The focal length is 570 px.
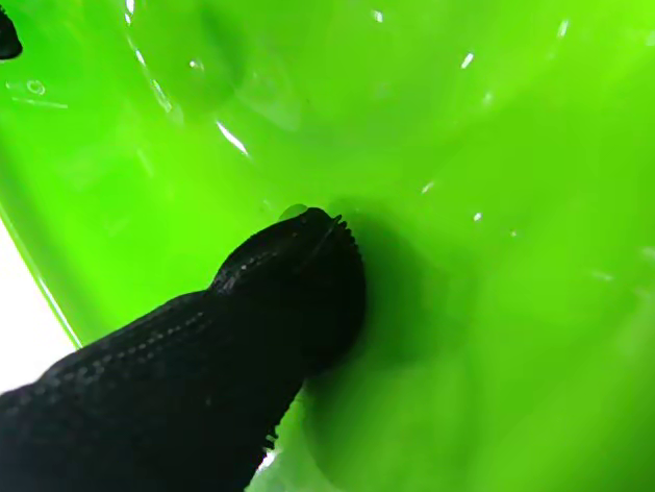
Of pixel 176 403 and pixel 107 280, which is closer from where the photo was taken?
pixel 176 403

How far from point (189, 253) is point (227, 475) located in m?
0.09

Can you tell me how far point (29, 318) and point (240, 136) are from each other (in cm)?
54.3

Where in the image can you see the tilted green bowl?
(492,192)

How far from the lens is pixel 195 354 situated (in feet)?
0.22

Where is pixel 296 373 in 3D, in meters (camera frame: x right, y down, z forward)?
(-0.004, 0.018, 0.078)

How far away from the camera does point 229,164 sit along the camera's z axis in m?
0.14

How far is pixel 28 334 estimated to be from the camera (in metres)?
0.58

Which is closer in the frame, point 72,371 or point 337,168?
point 72,371

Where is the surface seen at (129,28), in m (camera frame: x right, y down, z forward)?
(-0.048, -0.052, 0.143)

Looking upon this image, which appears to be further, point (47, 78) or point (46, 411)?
point (47, 78)

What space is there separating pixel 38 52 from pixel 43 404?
0.390 feet

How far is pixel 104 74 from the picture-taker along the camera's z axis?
0.15 metres

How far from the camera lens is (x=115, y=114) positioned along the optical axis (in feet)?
0.49

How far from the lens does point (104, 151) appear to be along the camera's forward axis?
0.494 feet

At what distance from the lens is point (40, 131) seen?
5.97 inches

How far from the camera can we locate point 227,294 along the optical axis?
0.08 meters

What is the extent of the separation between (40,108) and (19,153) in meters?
0.01
